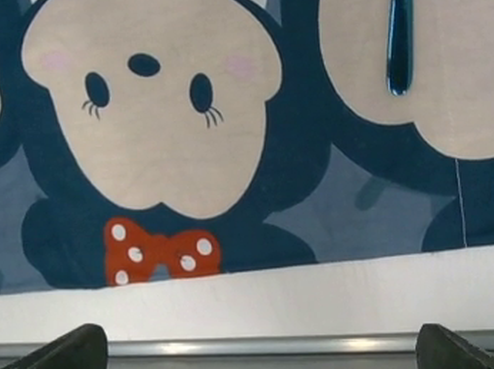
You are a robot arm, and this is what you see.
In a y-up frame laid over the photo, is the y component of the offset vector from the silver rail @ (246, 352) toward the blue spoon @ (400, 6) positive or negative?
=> Positive.
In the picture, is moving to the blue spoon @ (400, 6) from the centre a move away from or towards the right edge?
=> Towards.
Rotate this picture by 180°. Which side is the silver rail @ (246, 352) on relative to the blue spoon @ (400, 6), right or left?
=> Right.
